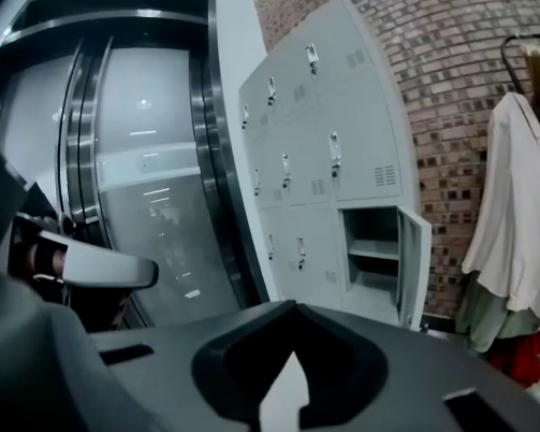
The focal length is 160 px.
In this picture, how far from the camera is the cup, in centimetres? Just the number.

Not in the image

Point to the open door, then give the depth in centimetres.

(412,265), 30 centimetres

